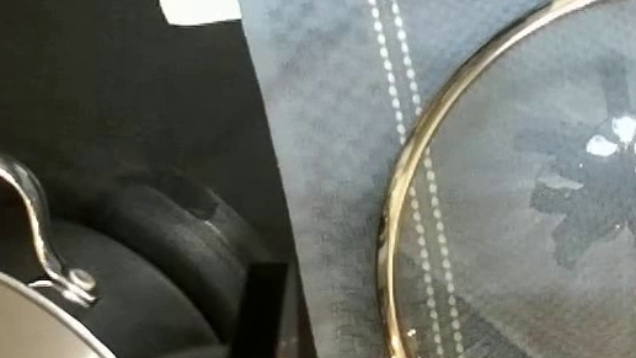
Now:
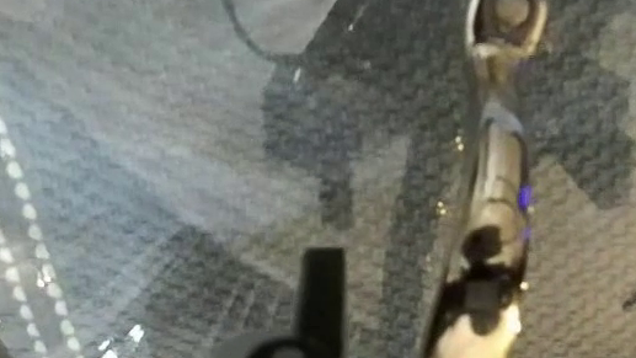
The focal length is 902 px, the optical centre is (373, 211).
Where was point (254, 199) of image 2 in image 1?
[577, 289]
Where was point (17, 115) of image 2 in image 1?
[453, 245]
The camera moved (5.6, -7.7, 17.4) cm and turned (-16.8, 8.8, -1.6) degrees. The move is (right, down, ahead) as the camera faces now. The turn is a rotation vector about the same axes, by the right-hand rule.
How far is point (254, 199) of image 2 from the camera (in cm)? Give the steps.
Same point in image 1: (577, 289)
Lens distortion: small
With the camera's turn undone = (577, 289) rotated by (16.8, -8.8, 1.6) degrees = (438, 26)
Shift in x = 438 - 254 = 184 px
Pixels from centre = 438 - 373 = 65 px
Depth = (focal length * move right - pixels from centre * move ahead) / shift = (902 * 5.6 - 65 * 17.4) / 184 = (5051.2 - 1131) / 184 = 3920.2 / 184 = 21.3 cm
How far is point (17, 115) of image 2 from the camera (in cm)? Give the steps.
Same point in image 1: (453, 245)
Lens distortion: small
With the camera's turn undone = (453, 245) rotated by (16.8, -8.8, 1.6) degrees = (316, -25)
Shift in x = 316 - 17 = 299 px
Pixels from centre = 316 - 373 = -57 px
Depth = (focal length * move right - pixels from centre * move ahead) / shift = (902 * 5.6 - (-57) * 17.4) / 299 = (5051.2 - (-991.8)) / 299 = 6043 / 299 = 20.2 cm
